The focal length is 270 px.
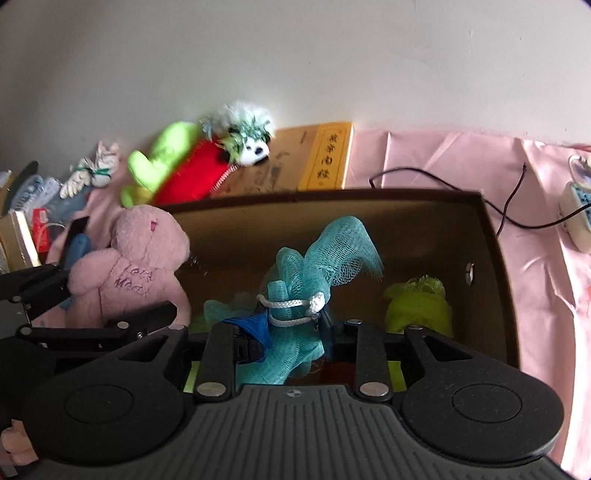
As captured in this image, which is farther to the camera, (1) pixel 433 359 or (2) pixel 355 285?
(2) pixel 355 285

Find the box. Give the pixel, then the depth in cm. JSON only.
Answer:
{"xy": [332, 207], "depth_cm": 20.3}

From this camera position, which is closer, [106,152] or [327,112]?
[327,112]

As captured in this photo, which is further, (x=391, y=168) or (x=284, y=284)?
(x=391, y=168)

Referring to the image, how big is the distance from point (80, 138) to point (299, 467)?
85.9 centimetres

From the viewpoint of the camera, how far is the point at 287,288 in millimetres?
134

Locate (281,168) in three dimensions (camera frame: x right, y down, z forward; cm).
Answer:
(-2.0, -10.2, 38.8)

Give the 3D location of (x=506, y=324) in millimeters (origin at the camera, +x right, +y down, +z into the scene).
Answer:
(114, 45, 112)

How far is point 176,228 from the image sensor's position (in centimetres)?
19.7

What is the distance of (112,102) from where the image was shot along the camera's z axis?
1.501ft

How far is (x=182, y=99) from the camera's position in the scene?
0.439 m

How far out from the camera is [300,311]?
127 mm

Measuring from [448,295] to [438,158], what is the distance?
222mm

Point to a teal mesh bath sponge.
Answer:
(324, 267)

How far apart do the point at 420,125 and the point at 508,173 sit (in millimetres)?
160

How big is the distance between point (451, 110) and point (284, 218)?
1.089 ft

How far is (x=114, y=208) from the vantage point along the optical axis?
1.536 ft

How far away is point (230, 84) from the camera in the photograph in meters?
0.402

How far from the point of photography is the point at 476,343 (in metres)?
0.152

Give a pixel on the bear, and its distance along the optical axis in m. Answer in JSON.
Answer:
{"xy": [135, 267], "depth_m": 0.166}

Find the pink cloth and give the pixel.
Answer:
[555, 260]
